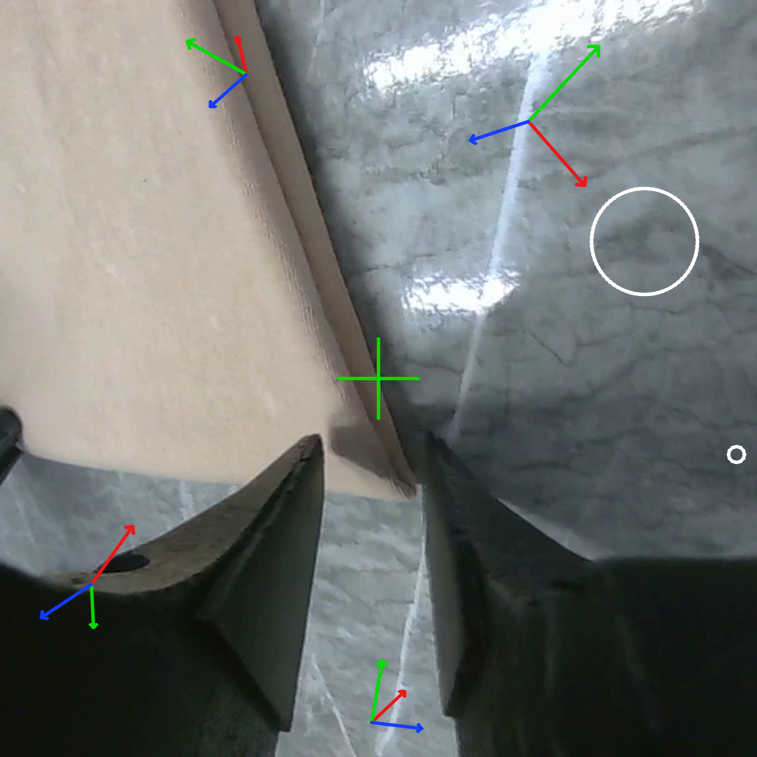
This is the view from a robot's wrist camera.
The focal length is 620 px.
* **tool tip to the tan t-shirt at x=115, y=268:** 10 cm
